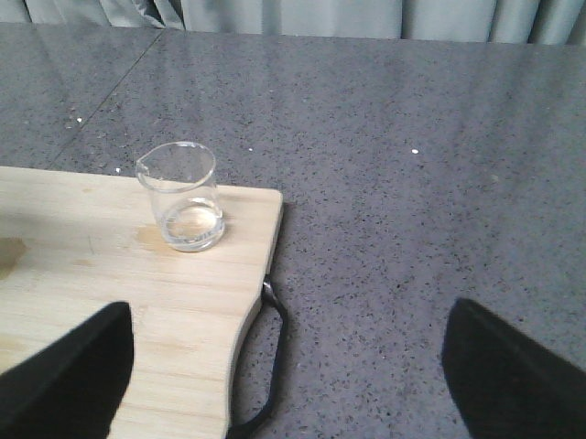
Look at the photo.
What distance separates pixel column 374, row 362 from pixel column 569, row 284?
A. 5.8in B. 3.5in C. 2.1in
A. 5.8in
What's the distance from my viewpoint to pixel column 14, row 320?
A. 10.6in B. 18.1in
A. 10.6in
Please report the distance between the lens and pixel column 569, row 284.
A. 25.9in B. 11.9in C. 123.3in D. 56.6in
B. 11.9in
Which of these two is further from the camera: pixel column 123, row 405, pixel column 273, row 269?
A. pixel column 123, row 405 B. pixel column 273, row 269
B. pixel column 273, row 269
I need the actual distance from pixel column 273, row 269 to pixel column 289, row 158, not the on-screen one.
A. 5.0in B. 2.9in
A. 5.0in
please estimate depth for pixel column 289, row 158
A. 16.0in B. 36.0in C. 53.8in D. 24.0in
A. 16.0in
Say the depth of pixel column 413, row 422.
A. 6.6in B. 9.4in
B. 9.4in
I'd like the distance from the camera to pixel column 374, row 362.
A. 28.7in B. 14.6in C. 20.4in D. 10.4in
D. 10.4in
